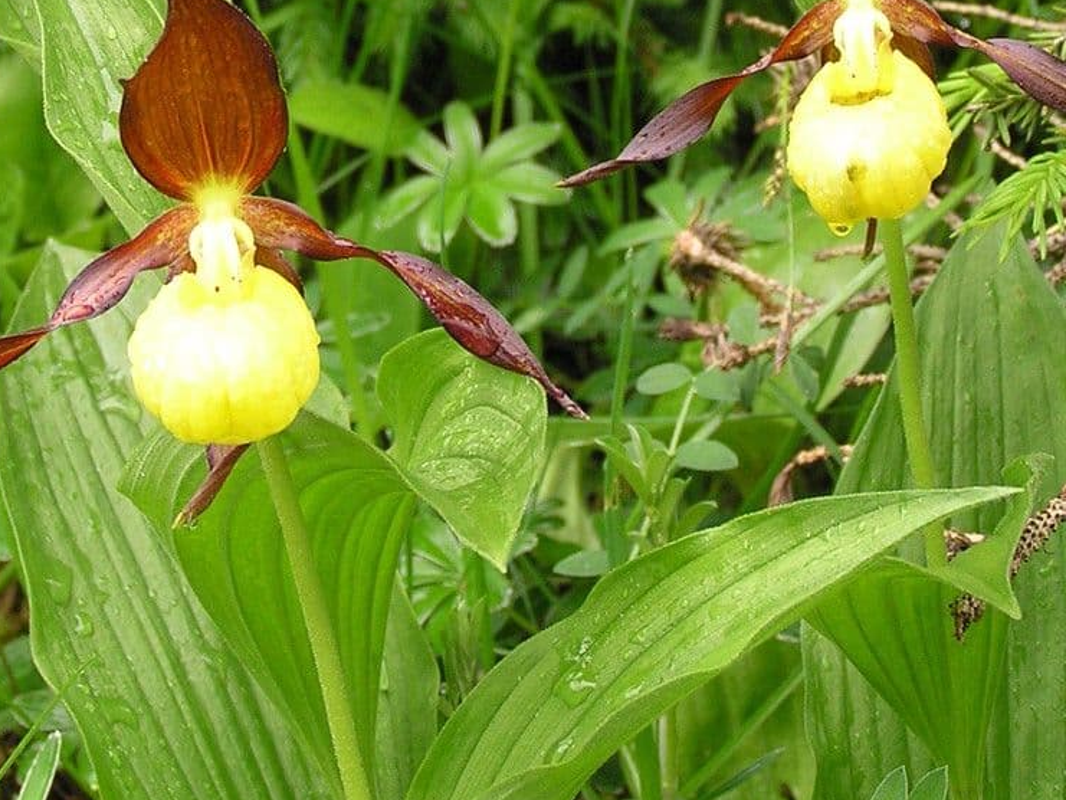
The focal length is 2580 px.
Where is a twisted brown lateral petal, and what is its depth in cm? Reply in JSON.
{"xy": [413, 275], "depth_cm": 32.5}
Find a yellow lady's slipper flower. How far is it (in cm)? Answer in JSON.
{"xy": [223, 249], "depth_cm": 32.7}
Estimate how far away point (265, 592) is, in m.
0.369
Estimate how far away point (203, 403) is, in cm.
31.4
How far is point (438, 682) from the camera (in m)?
0.394
